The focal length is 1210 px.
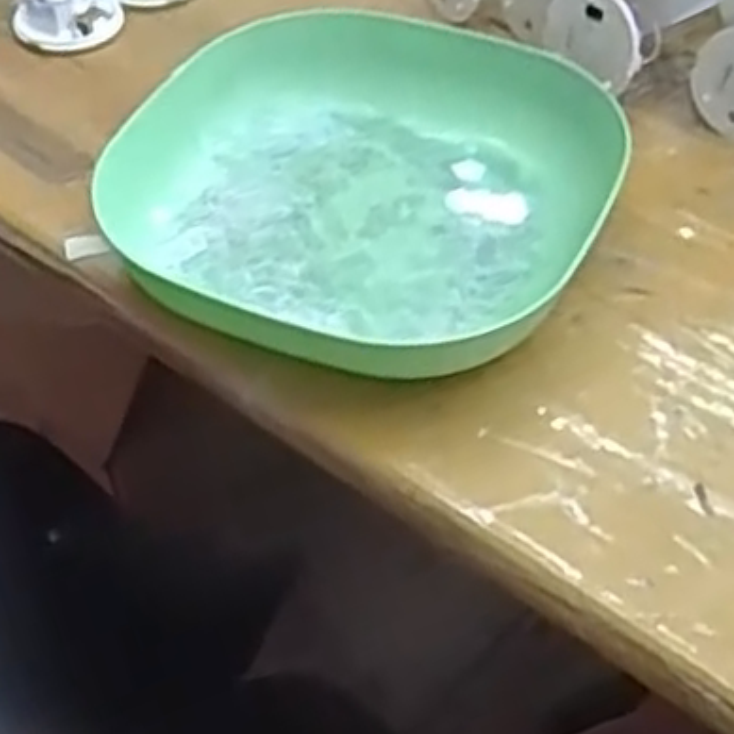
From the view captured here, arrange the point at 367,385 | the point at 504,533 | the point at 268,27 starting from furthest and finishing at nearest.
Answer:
the point at 268,27 > the point at 367,385 > the point at 504,533

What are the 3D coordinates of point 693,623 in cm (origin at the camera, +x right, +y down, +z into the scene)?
(7.6, 6.0, 28.0)

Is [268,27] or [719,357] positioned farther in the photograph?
[268,27]

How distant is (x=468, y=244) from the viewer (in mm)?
367

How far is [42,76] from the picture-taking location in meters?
0.438

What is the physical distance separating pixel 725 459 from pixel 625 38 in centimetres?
16.0

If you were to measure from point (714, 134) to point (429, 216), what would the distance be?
0.107 meters

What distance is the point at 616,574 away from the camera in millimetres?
290

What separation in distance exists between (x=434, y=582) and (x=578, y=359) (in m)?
0.894

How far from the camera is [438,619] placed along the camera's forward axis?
120.3cm

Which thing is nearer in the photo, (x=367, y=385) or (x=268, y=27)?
(x=367, y=385)

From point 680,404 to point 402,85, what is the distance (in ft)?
0.498

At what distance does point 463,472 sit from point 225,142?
144 millimetres

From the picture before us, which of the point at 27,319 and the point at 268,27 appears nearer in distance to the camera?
the point at 268,27

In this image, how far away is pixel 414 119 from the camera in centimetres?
40.9

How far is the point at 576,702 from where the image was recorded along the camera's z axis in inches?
39.38

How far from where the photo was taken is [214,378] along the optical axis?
0.347 meters

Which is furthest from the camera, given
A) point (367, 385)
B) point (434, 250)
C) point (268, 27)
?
point (268, 27)

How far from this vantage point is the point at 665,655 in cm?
27.6

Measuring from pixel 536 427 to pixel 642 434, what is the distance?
0.092 feet

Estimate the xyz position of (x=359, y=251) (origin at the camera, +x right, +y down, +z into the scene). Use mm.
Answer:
(-2, -34, 366)

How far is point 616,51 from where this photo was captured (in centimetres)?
40.7

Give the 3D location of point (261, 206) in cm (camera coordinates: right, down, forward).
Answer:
(-3.2, -4.9, 37.6)
